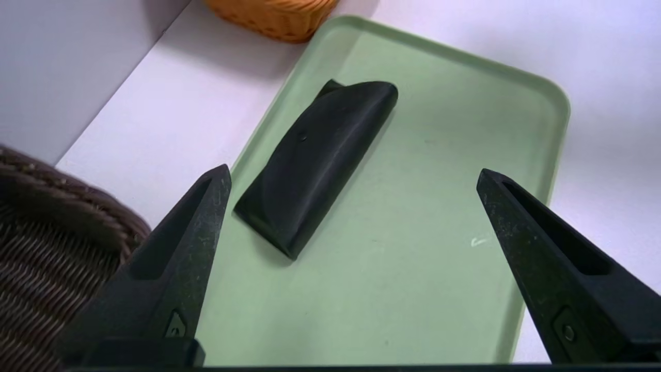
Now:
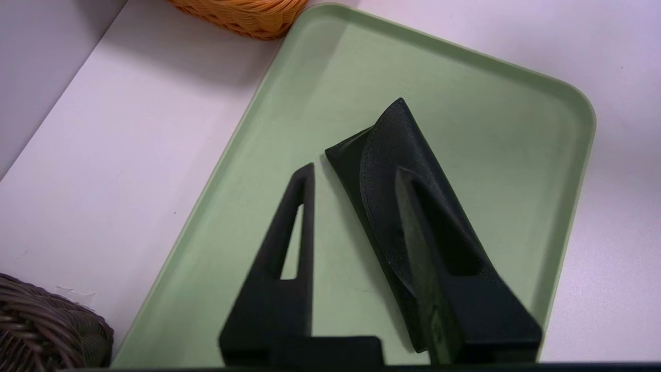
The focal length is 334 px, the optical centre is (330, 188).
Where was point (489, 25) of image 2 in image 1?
[479, 35]
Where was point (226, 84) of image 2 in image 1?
[259, 78]
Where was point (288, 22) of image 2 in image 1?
[313, 28]
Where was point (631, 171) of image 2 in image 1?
[603, 152]
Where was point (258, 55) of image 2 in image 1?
[285, 56]
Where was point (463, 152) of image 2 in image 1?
[458, 133]
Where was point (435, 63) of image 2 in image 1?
[434, 64]
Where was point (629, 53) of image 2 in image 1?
[598, 58]
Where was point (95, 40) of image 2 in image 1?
[151, 43]
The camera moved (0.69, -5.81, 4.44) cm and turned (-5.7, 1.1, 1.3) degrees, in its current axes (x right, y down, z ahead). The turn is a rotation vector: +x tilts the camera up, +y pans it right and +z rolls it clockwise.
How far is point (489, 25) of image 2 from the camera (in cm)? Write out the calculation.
In image 1: (479, 35)
Lens distortion: small
Without the rotation = (479, 35) rotated by (5.7, -1.1, -1.3) degrees = (475, -9)
Parallax in y = -9 - 25 = -34 px
Pixels from centre = -9 - 188 = -197 px
Depth = (focal length * move down - pixels from centre * move ahead) / parallax = (334 * (-5.81) - (-197) * 4.44) / (-34) = (-1940.54 - (-874.68)) / (-34) = -1065.86 / (-34) = 31.3 cm
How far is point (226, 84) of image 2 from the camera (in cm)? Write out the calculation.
In image 1: (259, 78)
Lens distortion: small
Without the rotation = (259, 78) rotated by (5.7, -1.1, -1.3) degrees = (246, 41)
Parallax in y = 41 - 84 = -43 px
Pixels from centre = 41 - 188 = -147 px
Depth = (focal length * move down - pixels from centre * move ahead) / parallax = (334 * (-5.81) - (-147) * 4.44) / (-43) = (-1940.54 - (-652.68)) / (-43) = -1287.86 / (-43) = 30.0 cm
